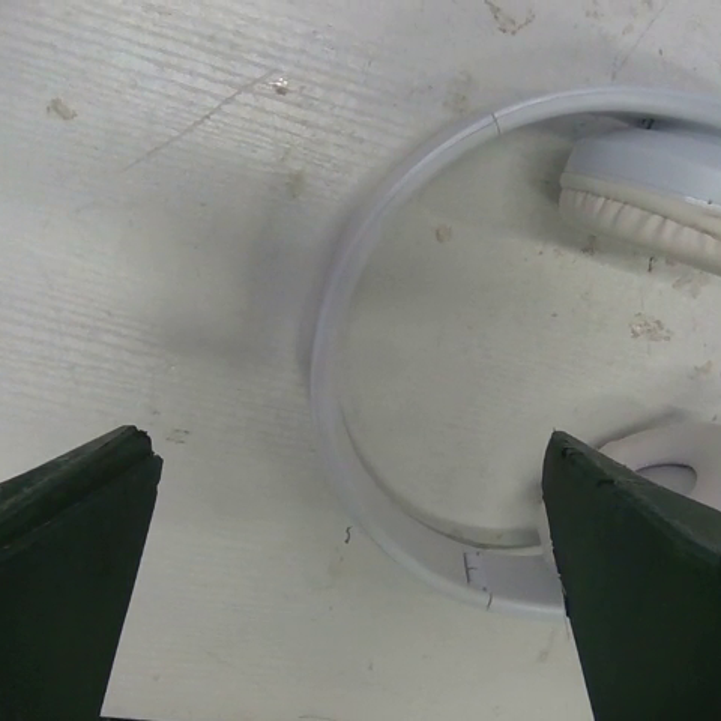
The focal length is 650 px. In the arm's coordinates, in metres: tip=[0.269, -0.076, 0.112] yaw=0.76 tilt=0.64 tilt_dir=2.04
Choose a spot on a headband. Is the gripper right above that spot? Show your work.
Headband: at (329, 374)
Going straight down, the gripper lands at: (299, 338)
Gap right in the picture ≈ 0.011 m
Gap up in the picture ≈ -0.015 m
Picture right, in the arm's axes = (cos(yaw), sin(yaw)) = (cos(0.76), sin(0.76)) = (0.725, 0.689)
Picture up, in the arm's axes = (-sin(yaw), cos(yaw)) = (-0.689, 0.725)
Move = gap right * picture right + gap up * picture up = 0.011 * (0.725, 0.689) + (-0.015) * (-0.689, 0.725) = (0.018, -0.003) m
New position = tip + move = (0.269, -0.076) + (0.018, -0.003) = (0.287, -0.079) m
Distance to move = sqrt(0.018^2 + (-0.003)^2) = 0.018 m
Lined up (within 0.02 m)? 0.018 < 0.02, so yes
